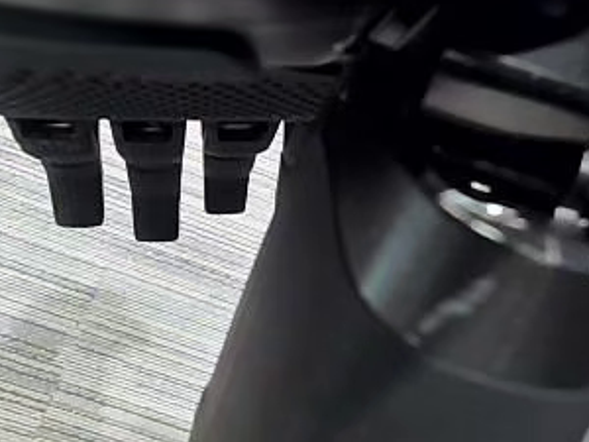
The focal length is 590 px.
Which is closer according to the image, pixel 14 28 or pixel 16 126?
pixel 14 28

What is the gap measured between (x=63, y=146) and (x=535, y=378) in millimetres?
107

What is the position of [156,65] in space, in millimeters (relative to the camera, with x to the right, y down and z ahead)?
(-15, -17, 64)

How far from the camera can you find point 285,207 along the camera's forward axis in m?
0.07

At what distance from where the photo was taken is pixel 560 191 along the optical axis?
65 millimetres

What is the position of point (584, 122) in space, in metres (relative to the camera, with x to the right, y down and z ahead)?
(0.029, -0.010, 0.064)

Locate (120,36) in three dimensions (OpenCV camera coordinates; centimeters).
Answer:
(-1.7, -1.9, 5.7)

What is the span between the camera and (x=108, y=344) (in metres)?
0.58

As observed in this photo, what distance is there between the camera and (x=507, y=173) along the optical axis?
0.06 meters

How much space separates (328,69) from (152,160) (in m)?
0.07

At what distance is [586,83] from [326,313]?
0.113ft

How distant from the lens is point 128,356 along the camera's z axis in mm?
584

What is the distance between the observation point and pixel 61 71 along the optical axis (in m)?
0.07

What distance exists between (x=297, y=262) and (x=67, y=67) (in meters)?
0.03

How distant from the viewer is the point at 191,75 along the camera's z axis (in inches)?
2.61

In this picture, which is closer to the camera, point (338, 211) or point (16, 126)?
point (338, 211)

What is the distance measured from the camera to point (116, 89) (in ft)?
0.25

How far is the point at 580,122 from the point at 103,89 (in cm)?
5.6

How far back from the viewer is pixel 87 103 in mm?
82

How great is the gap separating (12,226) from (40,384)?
0.16 meters

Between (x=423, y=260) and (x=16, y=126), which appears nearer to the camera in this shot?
(x=423, y=260)
